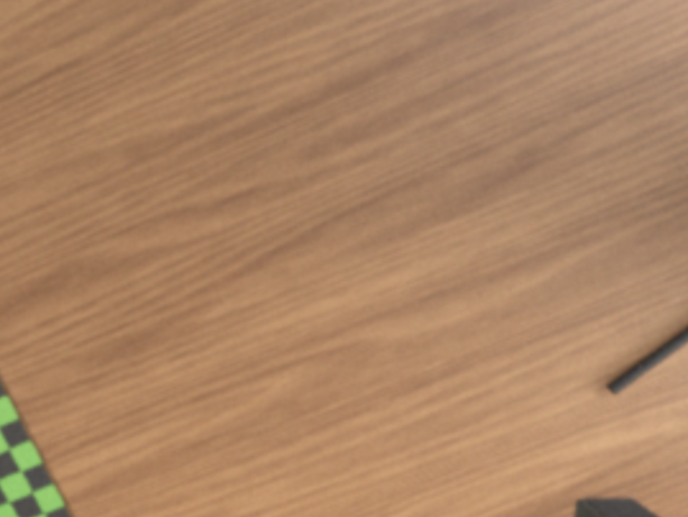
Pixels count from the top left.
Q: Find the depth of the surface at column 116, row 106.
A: 18.4 cm.
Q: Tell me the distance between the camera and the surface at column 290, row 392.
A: 21.1 cm.
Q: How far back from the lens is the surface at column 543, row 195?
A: 21.8 cm.
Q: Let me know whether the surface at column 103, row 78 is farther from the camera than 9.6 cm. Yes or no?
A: Yes.
